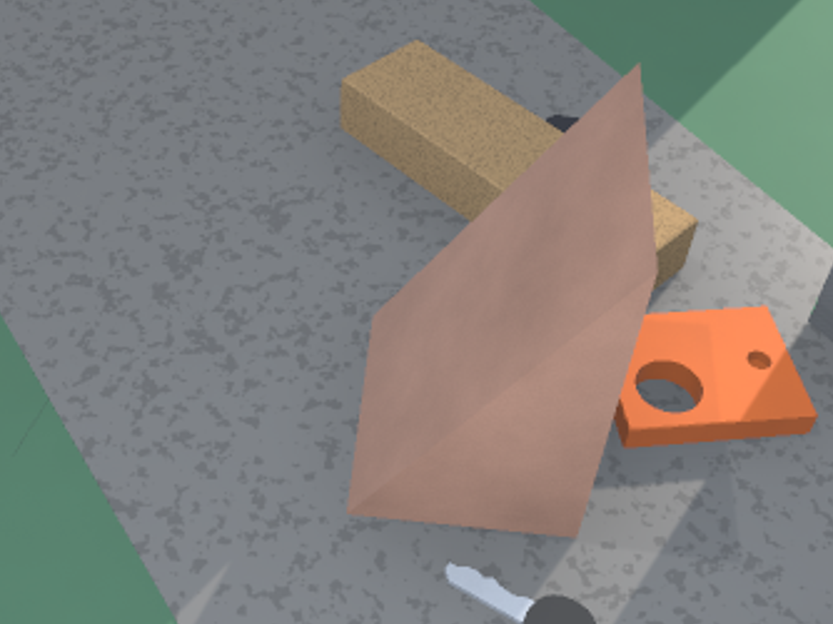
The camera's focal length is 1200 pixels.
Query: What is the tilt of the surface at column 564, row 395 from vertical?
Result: about 0°
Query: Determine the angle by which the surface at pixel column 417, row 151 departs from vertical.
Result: about 1°
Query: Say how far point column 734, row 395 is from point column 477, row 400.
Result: about 4.7 inches
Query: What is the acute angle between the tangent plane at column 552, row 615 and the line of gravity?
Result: about 90°
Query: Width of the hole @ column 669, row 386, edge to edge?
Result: about 0.9 inches
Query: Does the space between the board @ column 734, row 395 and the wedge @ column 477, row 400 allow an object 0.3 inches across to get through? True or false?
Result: false
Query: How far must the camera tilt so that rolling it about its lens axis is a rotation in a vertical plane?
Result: about 47°
